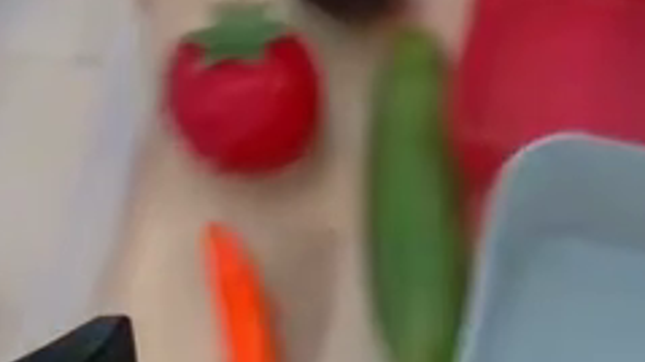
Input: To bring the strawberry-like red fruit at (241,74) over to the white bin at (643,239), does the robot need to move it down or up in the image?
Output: down
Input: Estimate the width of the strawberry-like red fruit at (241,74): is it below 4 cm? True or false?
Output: False.
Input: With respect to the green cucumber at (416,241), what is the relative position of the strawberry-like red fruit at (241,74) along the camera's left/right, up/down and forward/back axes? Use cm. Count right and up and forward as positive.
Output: (-6.8, 6.5, 0.8)
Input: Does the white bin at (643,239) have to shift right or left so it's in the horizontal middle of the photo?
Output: left
